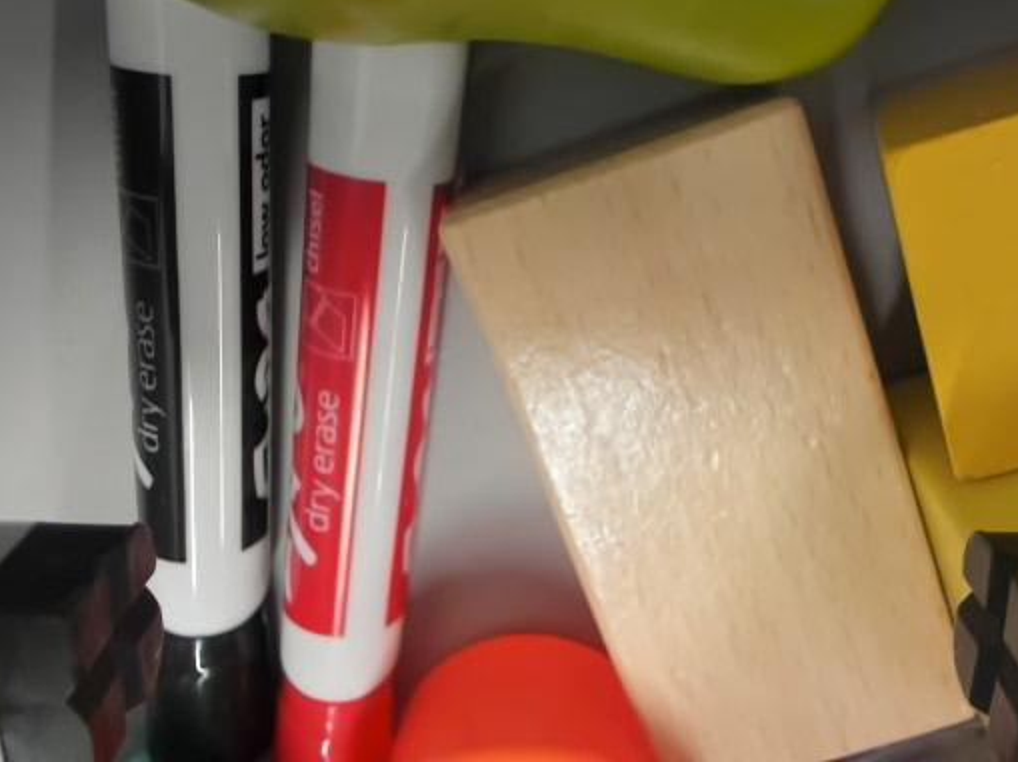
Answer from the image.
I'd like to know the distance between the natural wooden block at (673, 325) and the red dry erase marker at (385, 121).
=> They're about 4.2 centimetres apart.
